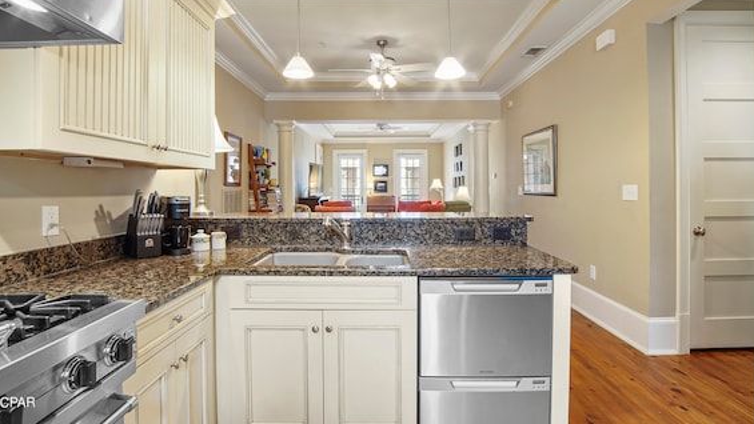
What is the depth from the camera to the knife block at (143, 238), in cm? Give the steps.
Edges: (143, 213), (143, 258)
Real size across the line of sight ≈ 23.1 cm
Apparent size = 258 - 213 = 45 px
Focal length ≈ 390 px
Depth = focal length · real size / apparent size = 390 · 23.1 / 45 = 200.2 cm
